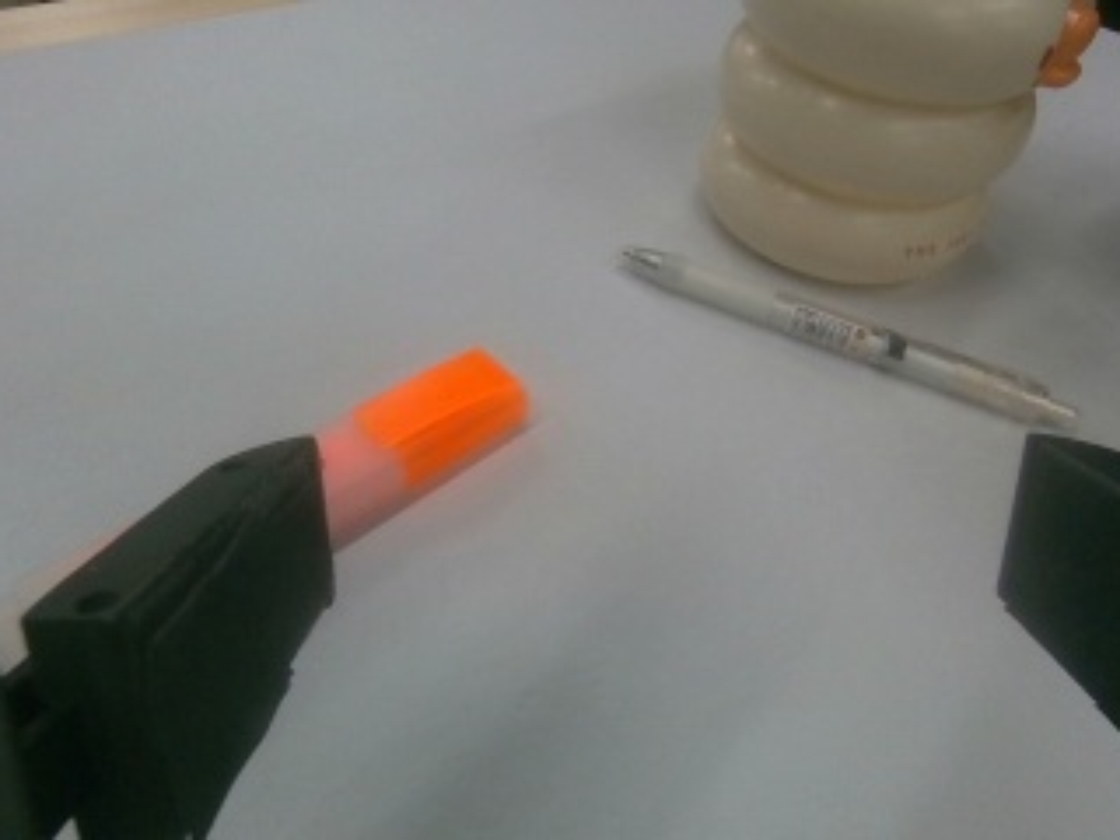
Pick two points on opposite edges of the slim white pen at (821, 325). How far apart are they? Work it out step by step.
Actual span ≈ 14.7 cm
Edges: (623, 253), (1077, 418)
Apparent span = √((1077 - 623)² + (418 - 253)²) = 483 px
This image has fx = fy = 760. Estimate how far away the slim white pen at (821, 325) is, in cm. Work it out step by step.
Depth = focal length × actual span / apparent span = 760 × 14.7 / 483 = 23.1 cm
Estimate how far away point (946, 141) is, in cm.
22.0
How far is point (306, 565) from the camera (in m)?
0.08
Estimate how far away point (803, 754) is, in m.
0.15
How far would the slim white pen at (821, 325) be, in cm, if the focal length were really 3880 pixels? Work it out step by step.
Depth = focal length × actual span / apparent span = 3880 × 14.7 / 483 = 118.1 cm
